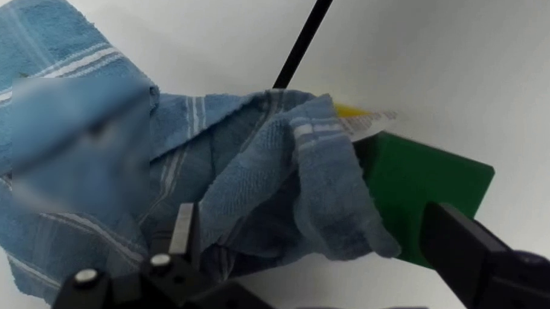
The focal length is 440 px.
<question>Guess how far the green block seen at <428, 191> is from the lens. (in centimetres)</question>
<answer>19.1 centimetres</answer>
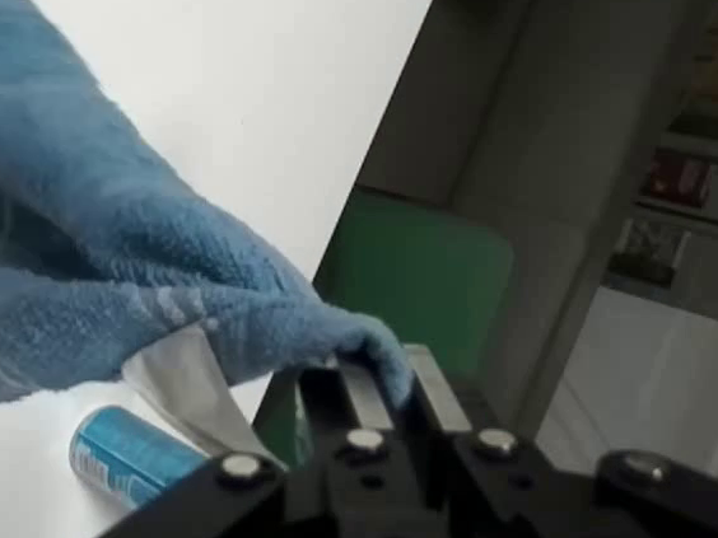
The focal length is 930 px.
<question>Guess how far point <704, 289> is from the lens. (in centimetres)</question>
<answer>263.8 centimetres</answer>
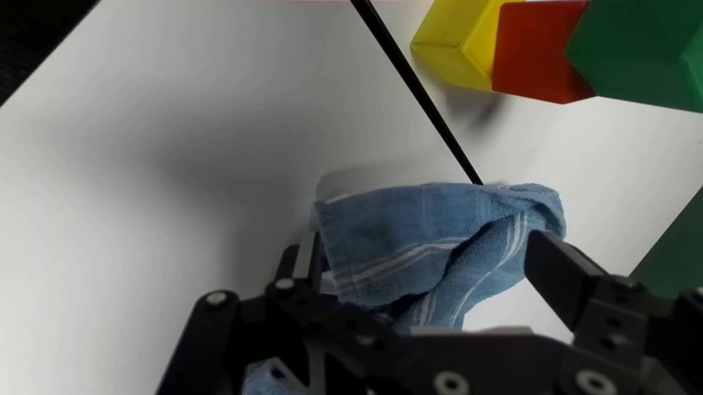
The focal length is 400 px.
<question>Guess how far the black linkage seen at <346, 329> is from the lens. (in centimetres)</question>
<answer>9.1 centimetres</answer>
